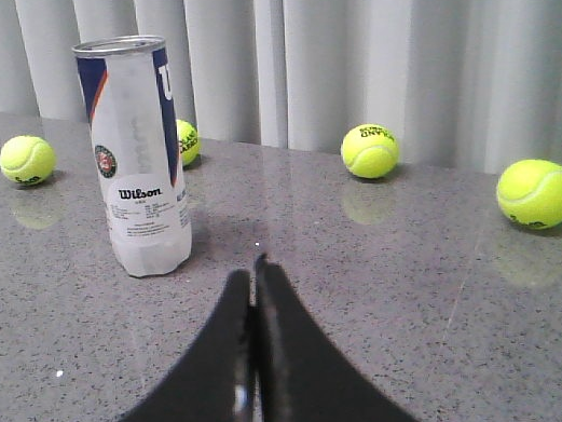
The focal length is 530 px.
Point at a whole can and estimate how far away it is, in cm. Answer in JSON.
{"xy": [134, 158], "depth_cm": 43.6}
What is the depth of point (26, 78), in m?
1.05
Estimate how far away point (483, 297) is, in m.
0.43
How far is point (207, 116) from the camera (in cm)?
84.0
